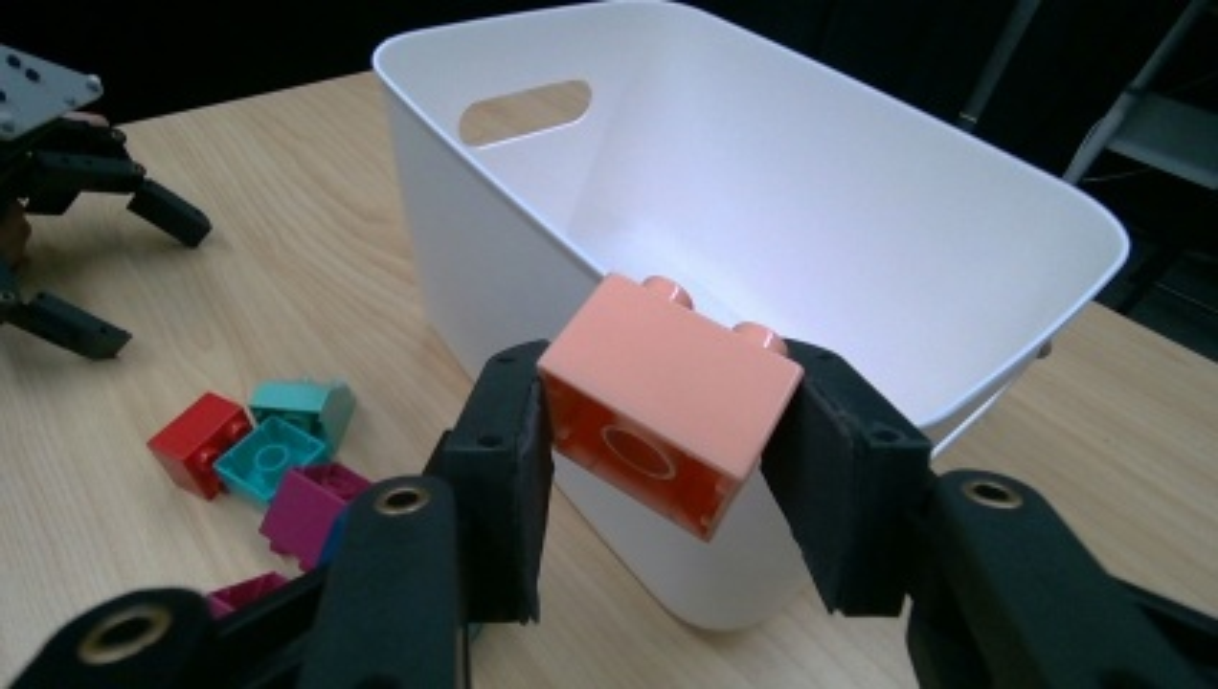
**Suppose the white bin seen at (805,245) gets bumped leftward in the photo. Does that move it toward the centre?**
yes

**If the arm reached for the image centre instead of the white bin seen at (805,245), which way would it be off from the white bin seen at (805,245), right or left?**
left

